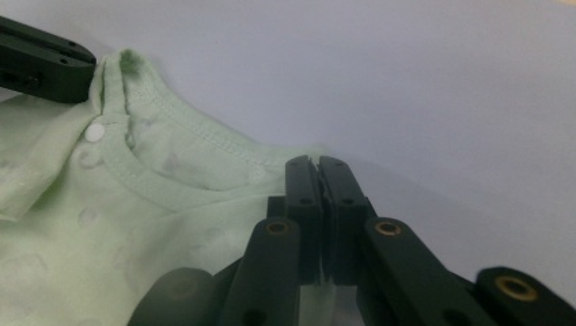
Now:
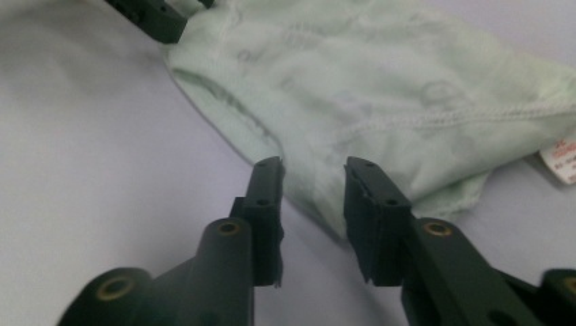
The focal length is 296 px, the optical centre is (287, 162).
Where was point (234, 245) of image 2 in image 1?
on the gripper
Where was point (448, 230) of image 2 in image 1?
on the gripper
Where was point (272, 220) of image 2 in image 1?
on the gripper
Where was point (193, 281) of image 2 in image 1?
on the gripper
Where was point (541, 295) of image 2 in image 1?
on the gripper
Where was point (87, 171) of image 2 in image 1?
out of view
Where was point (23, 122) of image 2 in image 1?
out of view
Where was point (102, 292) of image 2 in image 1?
on the gripper
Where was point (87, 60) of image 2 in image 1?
out of view
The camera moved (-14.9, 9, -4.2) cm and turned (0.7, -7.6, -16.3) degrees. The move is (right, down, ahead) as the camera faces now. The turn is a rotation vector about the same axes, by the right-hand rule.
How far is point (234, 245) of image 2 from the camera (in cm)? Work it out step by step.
Match in image 1: it moves with the camera, so can't triangulate
Depth ≈ 6.1 cm
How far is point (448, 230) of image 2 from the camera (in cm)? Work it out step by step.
Match in image 1: it moves with the camera, so can't triangulate
Depth ≈ 6.5 cm
